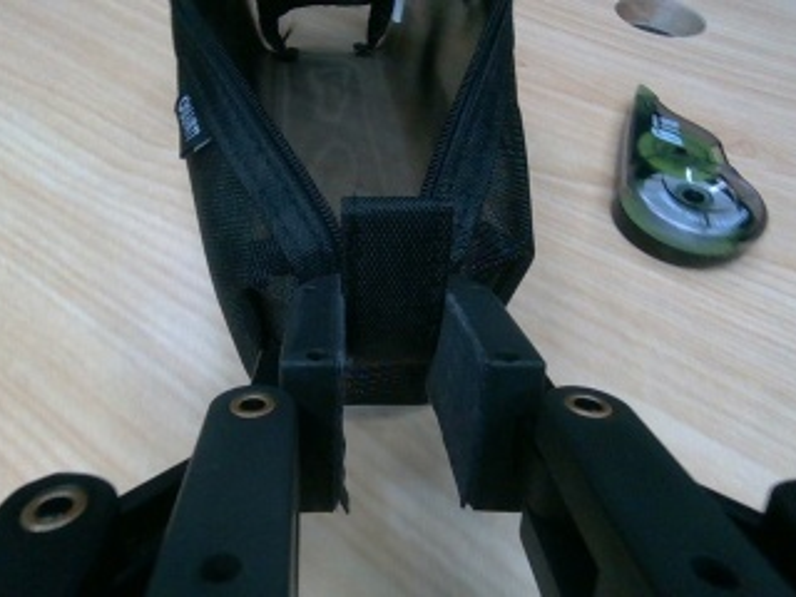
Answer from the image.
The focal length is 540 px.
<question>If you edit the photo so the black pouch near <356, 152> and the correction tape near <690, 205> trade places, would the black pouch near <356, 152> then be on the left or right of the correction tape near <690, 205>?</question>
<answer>right</answer>
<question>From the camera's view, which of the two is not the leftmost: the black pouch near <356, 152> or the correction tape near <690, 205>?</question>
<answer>the correction tape</answer>
